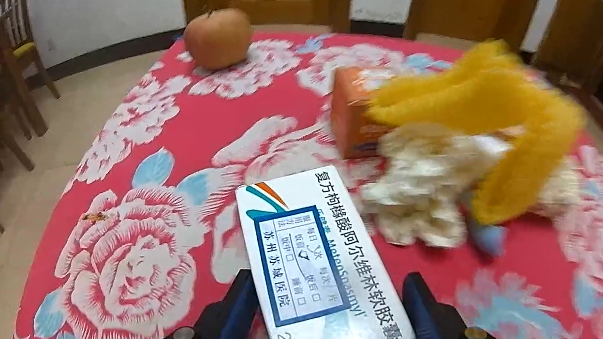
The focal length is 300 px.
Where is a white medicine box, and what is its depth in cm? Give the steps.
Pixel: (320, 267)
Edges: (255, 291), (376, 251)
Size in pixels = sqrt((376 - 255)^2 + (291 - 251)^2) = 127 px
True size: about 4.9 cm
Distance = focal length * true size / size in pixels = 300 * 4.9 / 127 = 11.6 cm
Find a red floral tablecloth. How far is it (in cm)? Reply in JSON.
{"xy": [144, 170], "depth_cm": 18.3}
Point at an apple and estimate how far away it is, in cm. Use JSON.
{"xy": [217, 37], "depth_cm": 23.7}
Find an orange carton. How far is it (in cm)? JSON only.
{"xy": [352, 112], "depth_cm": 17.1}
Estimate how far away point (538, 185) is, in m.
0.14
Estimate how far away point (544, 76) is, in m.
1.75
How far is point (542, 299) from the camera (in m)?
0.15
